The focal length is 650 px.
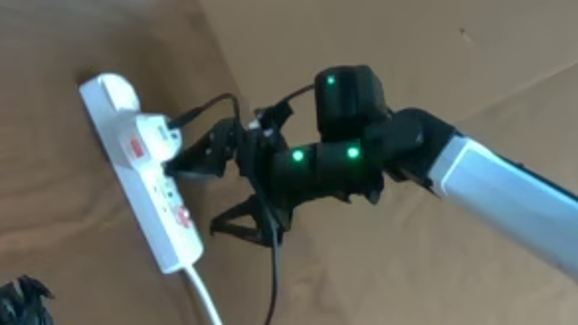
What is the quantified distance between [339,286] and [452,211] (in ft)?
0.729

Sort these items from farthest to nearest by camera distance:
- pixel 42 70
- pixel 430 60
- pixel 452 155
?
pixel 430 60
pixel 42 70
pixel 452 155

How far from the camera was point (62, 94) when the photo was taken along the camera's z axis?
627mm

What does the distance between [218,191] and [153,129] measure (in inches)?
8.72

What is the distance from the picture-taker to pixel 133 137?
0.627 meters

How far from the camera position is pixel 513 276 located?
95.7 centimetres

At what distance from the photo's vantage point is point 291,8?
1.022 metres

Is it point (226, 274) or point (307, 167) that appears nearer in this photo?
point (307, 167)

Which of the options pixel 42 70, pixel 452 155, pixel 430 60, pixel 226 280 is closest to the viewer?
pixel 452 155

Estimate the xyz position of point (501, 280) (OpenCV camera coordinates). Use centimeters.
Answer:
(32.2, 17.6, 96.4)

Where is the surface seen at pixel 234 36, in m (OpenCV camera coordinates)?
(-0.088, -0.209, 1.062)

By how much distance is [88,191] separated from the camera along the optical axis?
60.1 cm

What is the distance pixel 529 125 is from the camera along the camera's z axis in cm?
92.1

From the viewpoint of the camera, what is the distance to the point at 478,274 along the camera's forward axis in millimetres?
976

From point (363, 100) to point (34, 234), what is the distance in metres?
0.313

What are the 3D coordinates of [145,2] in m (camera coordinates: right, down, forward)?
(-0.195, -0.220, 0.883)

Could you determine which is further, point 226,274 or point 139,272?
point 226,274

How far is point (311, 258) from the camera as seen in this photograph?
103.1cm

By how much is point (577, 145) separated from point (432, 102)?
219 mm

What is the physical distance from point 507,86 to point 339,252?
14.69 inches

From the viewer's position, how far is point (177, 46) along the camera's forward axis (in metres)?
0.919

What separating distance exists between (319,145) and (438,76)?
0.388 m

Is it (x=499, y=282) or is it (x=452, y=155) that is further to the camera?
(x=499, y=282)
